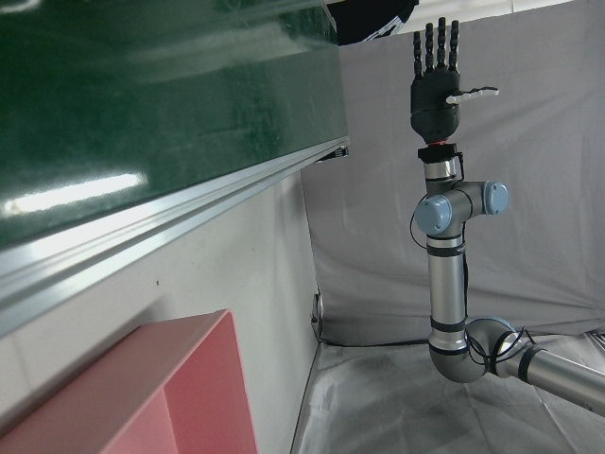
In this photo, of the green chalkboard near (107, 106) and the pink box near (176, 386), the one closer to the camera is the green chalkboard.
